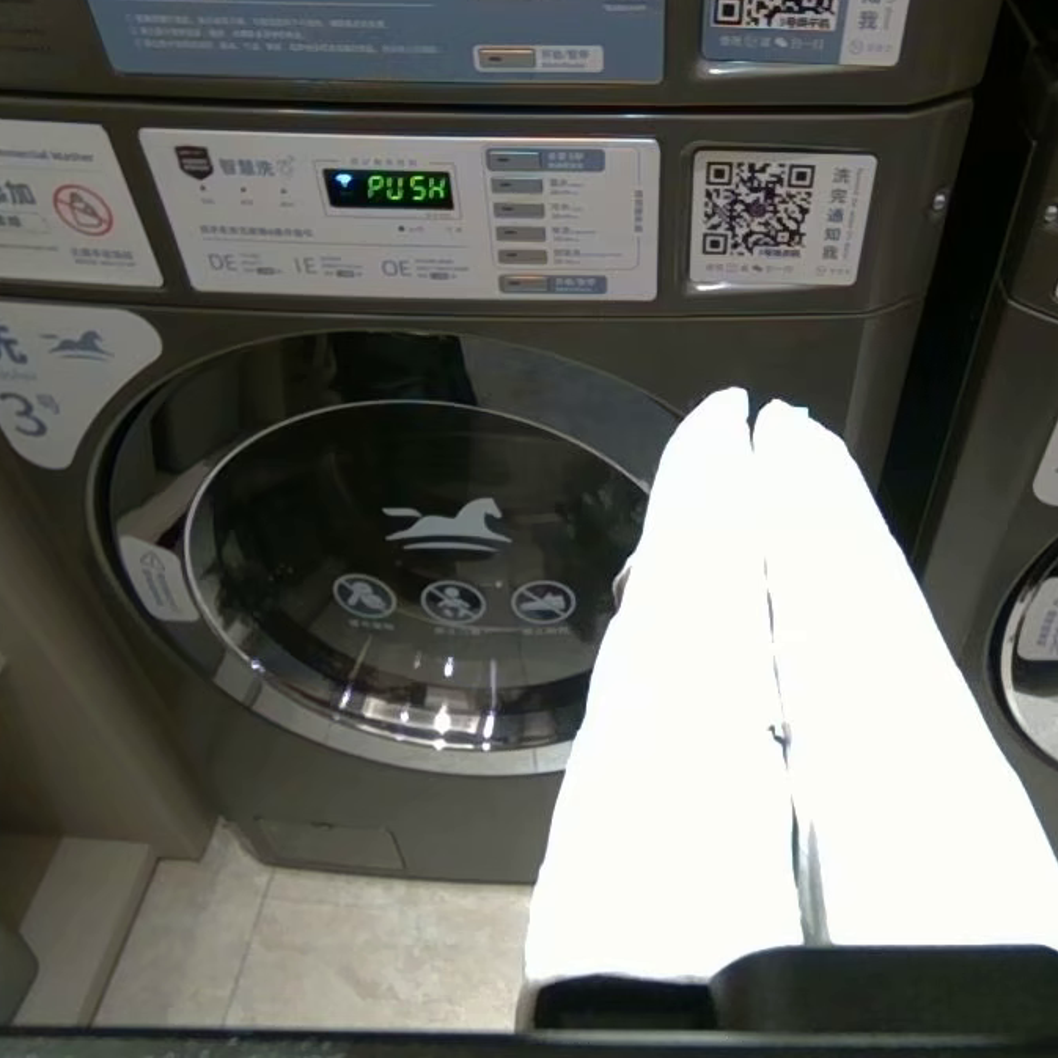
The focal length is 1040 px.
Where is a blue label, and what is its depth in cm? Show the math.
Position in the image: (239, 2)
Opposite edges: (88, 4), (662, 4)
Span in the image = 662 − 88 = 574 px
Actual span ≈ 28.1 cm
Depth = focal length × actual span ÷ span in the image = 1040 × 28.1 ÷ 574 = 50.9 cm
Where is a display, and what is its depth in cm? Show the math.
Position in the image: (359, 187)
Opposite edges: (326, 188), (451, 190)
Span in the image = √((451 − 326)² + (190 − 188)²) = 125 px
Actual span ≈ 7.0 cm
Depth = focal length × actual span ÷ span in the image = 1040 × 7.0 ÷ 125 = 58.2 cm
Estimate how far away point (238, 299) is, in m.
0.63
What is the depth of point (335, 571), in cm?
84.5
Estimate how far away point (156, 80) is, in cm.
52.9
